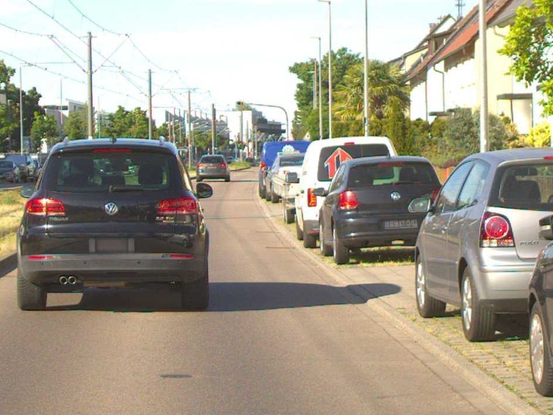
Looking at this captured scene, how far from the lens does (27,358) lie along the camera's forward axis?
14.7m

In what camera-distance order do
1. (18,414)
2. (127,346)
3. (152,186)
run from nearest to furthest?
1. (18,414)
2. (127,346)
3. (152,186)

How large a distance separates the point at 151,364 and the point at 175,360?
12.6 inches

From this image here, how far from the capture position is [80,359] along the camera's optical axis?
14684mm

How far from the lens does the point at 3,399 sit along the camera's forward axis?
40.3 ft

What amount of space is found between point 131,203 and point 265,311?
1741 millimetres

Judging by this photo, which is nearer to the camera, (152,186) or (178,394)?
(178,394)

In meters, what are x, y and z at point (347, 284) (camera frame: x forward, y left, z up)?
(22.92, -0.80, -0.86)

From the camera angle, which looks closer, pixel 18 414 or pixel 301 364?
pixel 18 414

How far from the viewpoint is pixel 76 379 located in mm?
13448

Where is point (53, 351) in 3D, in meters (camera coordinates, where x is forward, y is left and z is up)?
(15.27, 1.69, -1.08)

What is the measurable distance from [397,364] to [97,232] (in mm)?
4652

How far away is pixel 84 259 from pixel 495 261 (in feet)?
15.2

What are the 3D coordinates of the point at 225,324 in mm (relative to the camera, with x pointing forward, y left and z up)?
(17679, 444, -1014)

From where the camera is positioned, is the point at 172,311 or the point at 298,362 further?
the point at 172,311

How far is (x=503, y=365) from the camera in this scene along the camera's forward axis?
13.9 m

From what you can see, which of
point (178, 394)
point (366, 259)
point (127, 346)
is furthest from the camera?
point (366, 259)

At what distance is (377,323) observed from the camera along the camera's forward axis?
17623 millimetres

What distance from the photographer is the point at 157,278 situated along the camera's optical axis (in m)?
18.4

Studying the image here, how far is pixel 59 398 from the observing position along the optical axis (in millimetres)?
12295

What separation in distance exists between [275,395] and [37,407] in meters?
1.50

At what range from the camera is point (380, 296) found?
20.7 m

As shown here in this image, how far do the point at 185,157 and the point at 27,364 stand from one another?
4.67 metres
